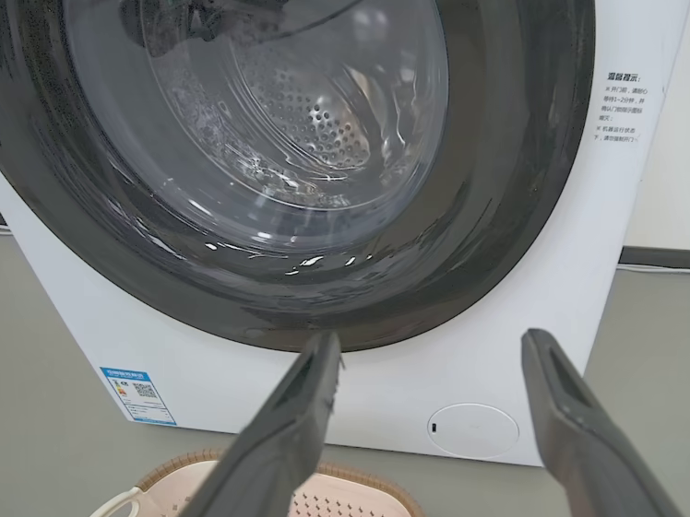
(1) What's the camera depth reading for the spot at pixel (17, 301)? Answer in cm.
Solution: Roughly 114.4 cm
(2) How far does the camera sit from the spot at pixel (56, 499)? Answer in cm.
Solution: Roughly 66.6 cm
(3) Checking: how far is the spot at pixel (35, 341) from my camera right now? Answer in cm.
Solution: Roughly 100.3 cm
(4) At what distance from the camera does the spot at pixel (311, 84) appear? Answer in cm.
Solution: Roughly 42.8 cm
